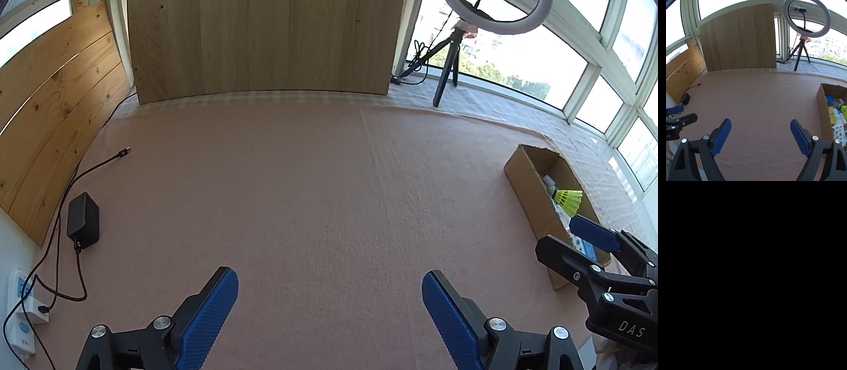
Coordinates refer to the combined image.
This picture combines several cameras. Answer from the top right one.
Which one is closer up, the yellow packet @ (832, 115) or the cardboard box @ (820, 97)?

It's the yellow packet.

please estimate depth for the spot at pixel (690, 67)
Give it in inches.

Its depth is about 20.7 in.

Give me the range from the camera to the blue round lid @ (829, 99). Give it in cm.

About 24.6 cm from the camera.

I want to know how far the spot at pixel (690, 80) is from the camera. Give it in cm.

Around 53.2 cm.

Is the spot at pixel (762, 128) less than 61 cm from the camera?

yes

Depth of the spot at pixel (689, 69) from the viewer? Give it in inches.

Looks like 20.2 in.

